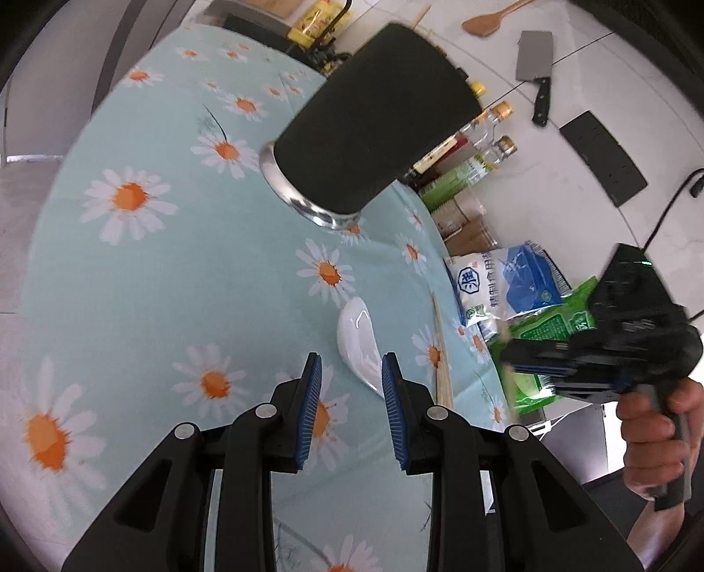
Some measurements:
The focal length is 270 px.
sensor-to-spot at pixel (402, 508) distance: 14.0 centimeters
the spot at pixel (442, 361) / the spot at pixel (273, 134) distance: 29.3 centimeters
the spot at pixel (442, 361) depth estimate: 25.8 centimeters
